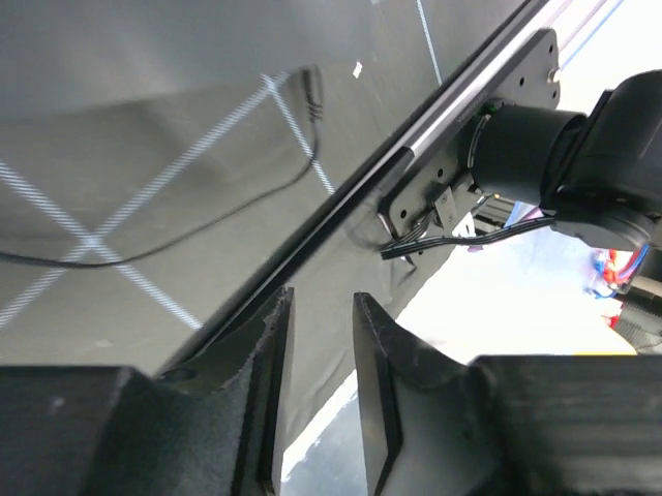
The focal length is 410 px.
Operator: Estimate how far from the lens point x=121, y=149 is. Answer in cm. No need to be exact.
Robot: It's about 16 centimetres away.
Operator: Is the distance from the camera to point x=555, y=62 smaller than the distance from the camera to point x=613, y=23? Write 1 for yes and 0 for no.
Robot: 1
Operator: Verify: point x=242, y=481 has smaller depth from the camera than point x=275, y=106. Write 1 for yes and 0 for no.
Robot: 1
